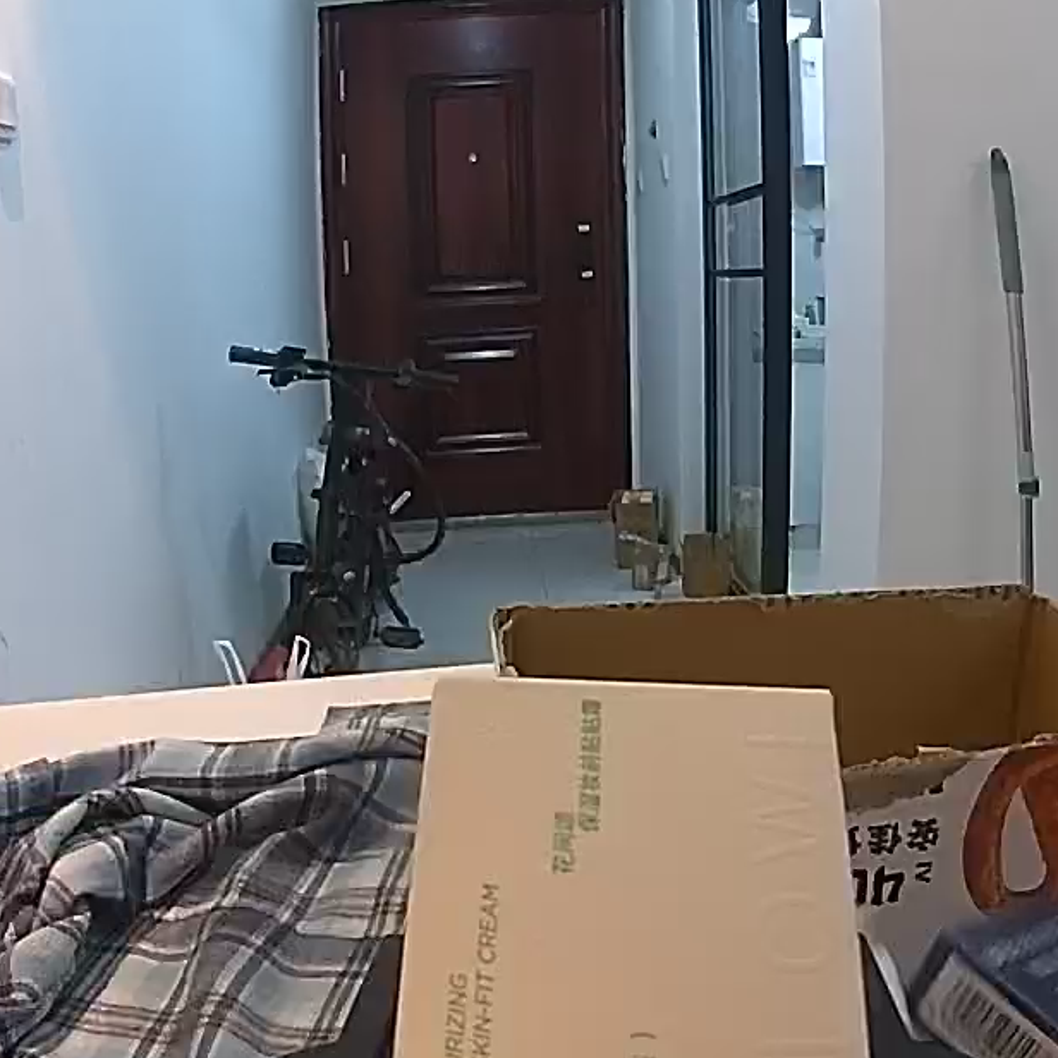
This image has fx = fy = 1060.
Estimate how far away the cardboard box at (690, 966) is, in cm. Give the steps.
True size ≈ 4.0 cm
Opposite edges: (404, 953), (859, 974)
Size in the image = sqrt((859 - 404)^2 + (974 - 953)^2) = 455 px
Depth = focal length * true size / size in the image = 1060 * 4.0 / 455 = 9.3 cm
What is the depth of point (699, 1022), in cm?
8.6
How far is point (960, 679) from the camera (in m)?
0.39
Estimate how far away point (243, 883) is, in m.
0.36
